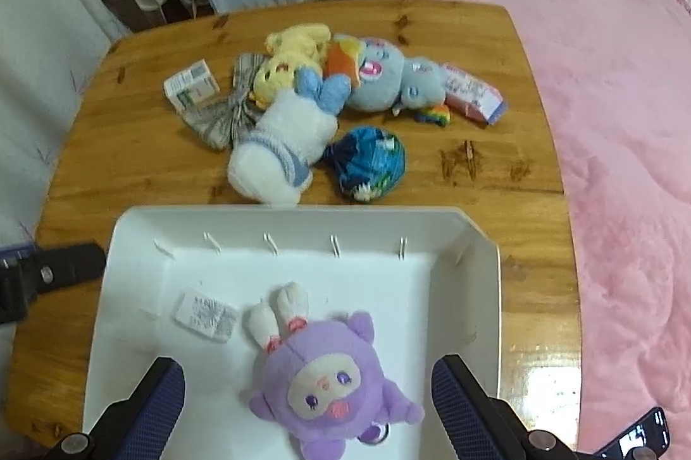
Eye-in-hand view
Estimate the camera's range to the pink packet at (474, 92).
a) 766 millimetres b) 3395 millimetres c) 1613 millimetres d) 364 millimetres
d

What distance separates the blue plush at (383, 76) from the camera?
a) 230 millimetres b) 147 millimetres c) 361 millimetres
c

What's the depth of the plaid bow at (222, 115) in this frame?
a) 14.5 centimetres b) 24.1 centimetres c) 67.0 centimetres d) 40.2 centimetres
d

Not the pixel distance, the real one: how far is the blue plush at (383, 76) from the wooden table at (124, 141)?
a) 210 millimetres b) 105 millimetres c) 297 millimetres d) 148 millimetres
c

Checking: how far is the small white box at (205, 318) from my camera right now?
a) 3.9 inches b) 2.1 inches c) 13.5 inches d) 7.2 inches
c

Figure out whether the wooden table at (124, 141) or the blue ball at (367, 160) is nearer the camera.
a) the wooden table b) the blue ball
b

